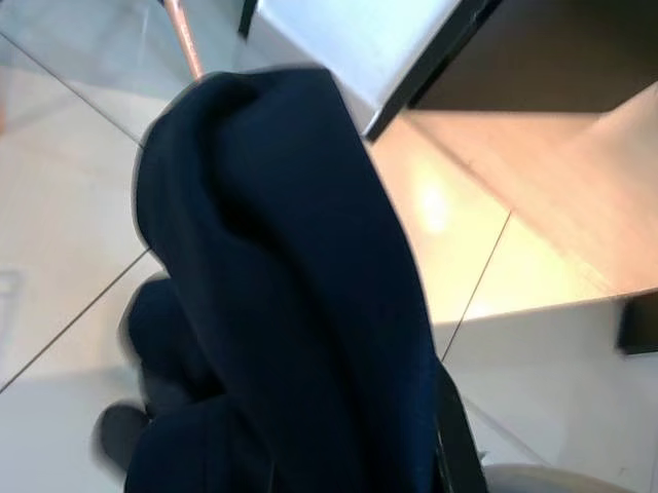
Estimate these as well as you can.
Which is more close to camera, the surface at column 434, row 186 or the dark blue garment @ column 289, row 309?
the dark blue garment @ column 289, row 309
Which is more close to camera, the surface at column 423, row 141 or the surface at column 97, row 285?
the surface at column 97, row 285
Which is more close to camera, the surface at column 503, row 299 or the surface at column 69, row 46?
the surface at column 69, row 46
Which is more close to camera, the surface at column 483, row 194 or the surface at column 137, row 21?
the surface at column 137, row 21
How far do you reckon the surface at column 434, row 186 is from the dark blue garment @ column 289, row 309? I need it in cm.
104.3 cm
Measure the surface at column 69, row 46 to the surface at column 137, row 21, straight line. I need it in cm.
15.3 cm
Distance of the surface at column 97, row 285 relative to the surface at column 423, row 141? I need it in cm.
82.1 cm
